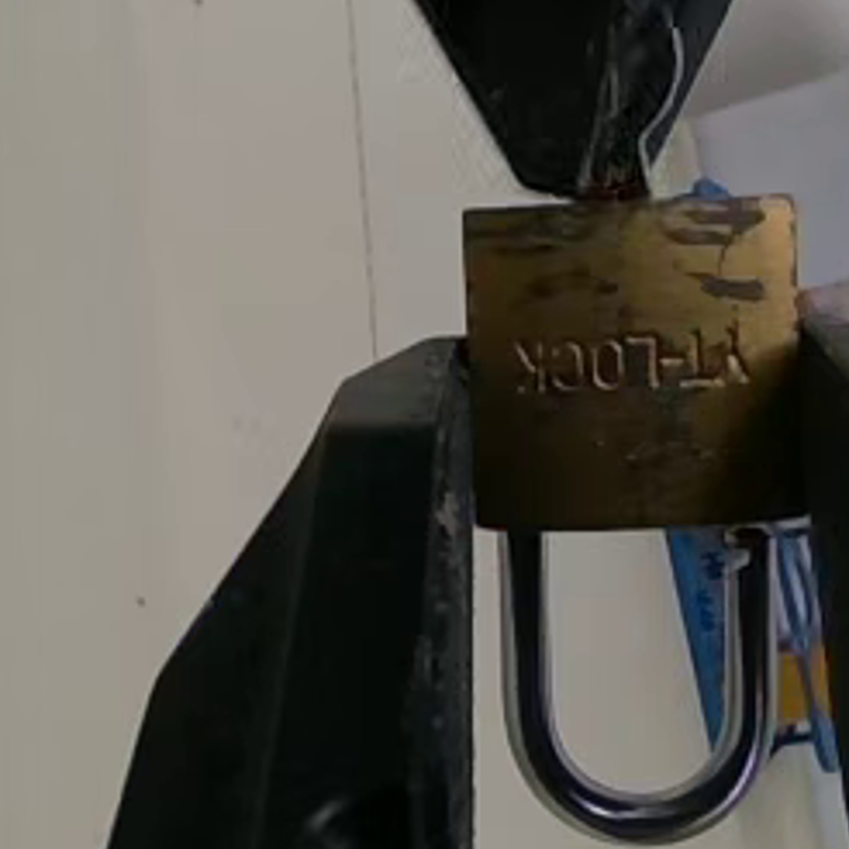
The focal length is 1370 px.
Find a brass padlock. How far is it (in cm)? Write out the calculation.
Position in the image: (633, 326)
Edge pixels: (471, 370), (796, 358)
Size in pixels = √((796 - 471)² + (370 - 358)²) = 325 px
Real size ≈ 2.4 cm
Depth = focal length · real size / size in pixels = 1370 · 2.4 / 325 = 10.1 cm
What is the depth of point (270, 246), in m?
0.316
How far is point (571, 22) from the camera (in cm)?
9.6
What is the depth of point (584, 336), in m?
0.098
